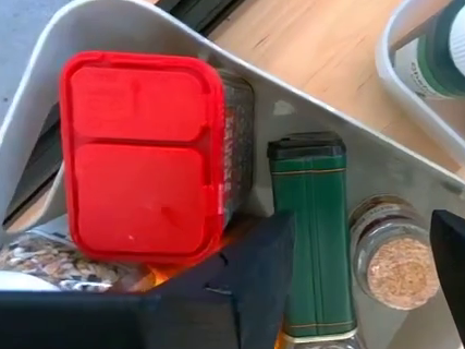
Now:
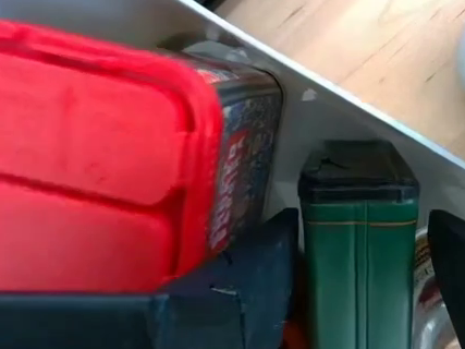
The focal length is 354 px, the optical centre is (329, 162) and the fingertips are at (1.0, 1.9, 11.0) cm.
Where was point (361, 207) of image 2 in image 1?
[308, 161]
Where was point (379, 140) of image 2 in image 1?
[328, 130]
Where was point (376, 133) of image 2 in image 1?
[325, 125]
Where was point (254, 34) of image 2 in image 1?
[234, 54]
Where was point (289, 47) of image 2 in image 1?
[258, 65]
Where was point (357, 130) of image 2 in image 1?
[311, 125]
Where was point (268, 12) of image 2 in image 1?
[242, 41]
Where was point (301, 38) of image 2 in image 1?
[266, 59]
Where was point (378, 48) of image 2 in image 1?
[321, 66]
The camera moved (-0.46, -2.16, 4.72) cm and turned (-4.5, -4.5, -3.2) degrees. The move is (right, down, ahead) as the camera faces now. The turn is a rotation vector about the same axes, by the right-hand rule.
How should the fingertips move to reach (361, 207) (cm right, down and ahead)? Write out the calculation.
In image 1: (308, 161)
Lens distortion: small
Without the rotation = (308, 161) rotated by (4.5, 4.5, 3.2) degrees = (337, 133)
Parallax in y = 133 - 207 = -74 px
Pixels from centre = 133 - 162 = -29 px
Depth = (focal length × move down - pixels from centre × move ahead) / parallax = (354 × (-2.16) - (-29) × 4.72) / (-74) = (-764.64 - (-136.88)) / (-74) = -627.76 / (-74) = 8.5 cm
Right of the camera = (x - centre x) × depth / focal length = (361 - 329) × 8.5 / 354 = 0.8 cm
Down from the camera = (y - centre y) × depth / focal length = (207 - 162) × 8.5 / 354 = 1.1 cm
From the fingertips = (right, down, depth) - fingertips = (0.8, 1.1, 8.5) - (1.0, 1.9, 11.0) = (-0.2, -0.8, -2.5) cm
Between the fingers? maybe
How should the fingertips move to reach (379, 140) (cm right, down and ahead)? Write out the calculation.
In image 1: (328, 130)
Lens distortion: small
Without the rotation = (328, 130) rotated by (4.5, 4.5, 3.2) degrees = (359, 102)
Parallax in y = 102 - 140 = -38 px
Pixels from centre = 102 - 162 = -60 px
Depth = (focal length × move down - pixels from centre × move ahead) / parallax = (354 × (-2.16) - (-60) × 4.72) / (-38) = (-764.64 - (-283.2)) / (-38) = -481.44 / (-38) = 12.7 cm
Right of the camera = (x - centre x) × depth / focal length = (379 - 329) × 12.7 / 354 = 1.8 cm
Down from the camera = (y - centre y) × depth / focal length = (140 - 162) × 12.7 / 354 = -0.8 cm
From the fingertips = (right, down, depth) - fingertips = (1.8, -0.8, 12.7) - (1.0, 1.9, 11.0) = (0.8, -2.7, 1.7) cm
Between the fingers? no
